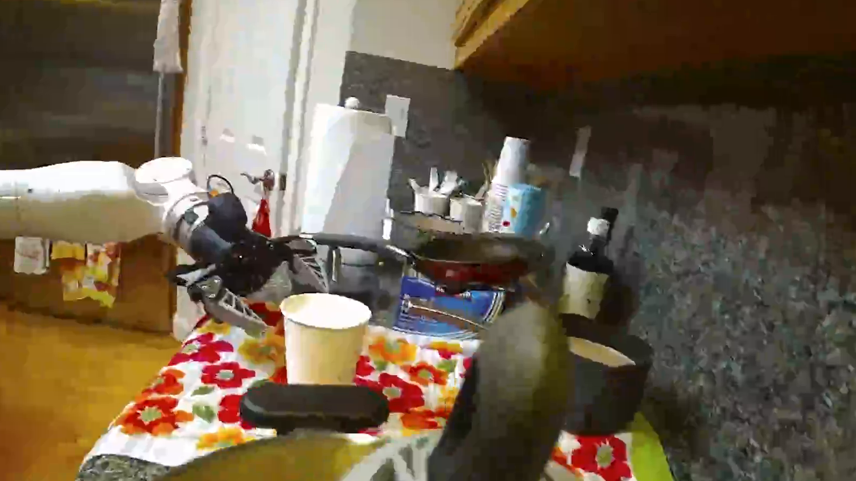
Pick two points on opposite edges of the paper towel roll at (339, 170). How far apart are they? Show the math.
Physical size ≈ 15.1 cm
Edges: (307, 166), (389, 177)
Apparent size = sqrt((389 - 307)^2 + (177 - 166)^2) = 83 px
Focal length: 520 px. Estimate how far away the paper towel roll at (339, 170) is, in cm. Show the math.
Distance = focal length * physical size / apparent size = 520 * 15.1 / 83 = 94.6 cm
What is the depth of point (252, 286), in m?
0.622
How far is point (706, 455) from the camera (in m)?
0.586
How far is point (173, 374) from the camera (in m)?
0.538
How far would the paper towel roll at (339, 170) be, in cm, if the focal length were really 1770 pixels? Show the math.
Distance = focal length * physical size / apparent size = 1770 * 15.1 / 83 = 322.0 cm
